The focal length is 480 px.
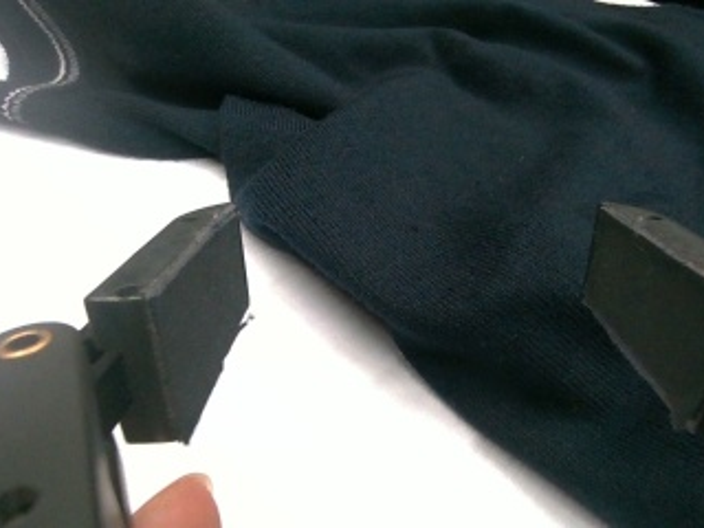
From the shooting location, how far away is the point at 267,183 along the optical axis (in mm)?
165

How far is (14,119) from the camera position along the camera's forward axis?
0.208 metres

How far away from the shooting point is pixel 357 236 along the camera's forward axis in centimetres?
15.4

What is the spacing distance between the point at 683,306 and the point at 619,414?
2.86 inches

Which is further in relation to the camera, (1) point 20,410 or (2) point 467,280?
(2) point 467,280

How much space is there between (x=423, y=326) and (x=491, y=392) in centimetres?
3.1

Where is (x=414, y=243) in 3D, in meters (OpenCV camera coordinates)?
(0.020, -0.007, 0.150)

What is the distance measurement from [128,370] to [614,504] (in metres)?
0.128

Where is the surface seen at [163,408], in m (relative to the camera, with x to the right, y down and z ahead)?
(-0.030, 0.023, 0.080)

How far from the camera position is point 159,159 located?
0.683 ft

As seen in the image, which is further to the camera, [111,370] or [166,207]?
[166,207]

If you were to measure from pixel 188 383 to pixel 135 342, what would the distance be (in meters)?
0.014

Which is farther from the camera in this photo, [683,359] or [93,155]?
[93,155]

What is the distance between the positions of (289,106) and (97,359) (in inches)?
5.80

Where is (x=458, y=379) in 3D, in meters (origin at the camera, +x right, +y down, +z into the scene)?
(0.033, 0.036, 0.146)

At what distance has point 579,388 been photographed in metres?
0.132

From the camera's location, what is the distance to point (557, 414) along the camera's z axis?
137 mm

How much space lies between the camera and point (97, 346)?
0.073 meters

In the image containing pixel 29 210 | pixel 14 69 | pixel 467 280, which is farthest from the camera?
pixel 14 69

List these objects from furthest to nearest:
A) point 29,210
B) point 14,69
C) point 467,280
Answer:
point 14,69 → point 29,210 → point 467,280

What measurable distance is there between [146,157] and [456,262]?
0.142 m

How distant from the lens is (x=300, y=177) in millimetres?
164

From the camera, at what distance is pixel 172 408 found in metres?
0.080
